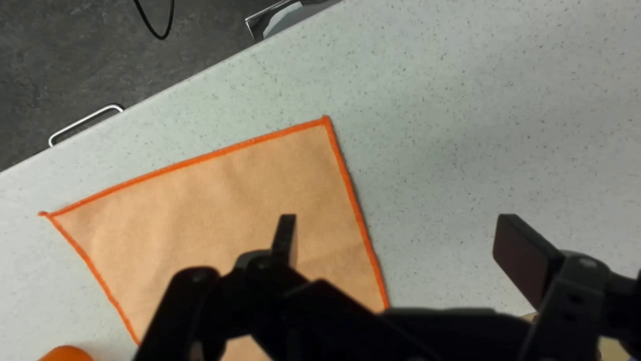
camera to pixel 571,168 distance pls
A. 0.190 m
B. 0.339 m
B. 0.339 m
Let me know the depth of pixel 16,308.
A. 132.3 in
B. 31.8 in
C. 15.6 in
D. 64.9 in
C. 15.6 in
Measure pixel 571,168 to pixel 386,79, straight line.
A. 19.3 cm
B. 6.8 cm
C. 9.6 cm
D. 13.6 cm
A. 19.3 cm
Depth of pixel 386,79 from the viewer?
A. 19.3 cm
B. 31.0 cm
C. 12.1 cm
B. 31.0 cm
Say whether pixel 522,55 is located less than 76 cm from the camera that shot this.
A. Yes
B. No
A. Yes
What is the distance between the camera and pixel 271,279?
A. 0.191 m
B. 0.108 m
B. 0.108 m
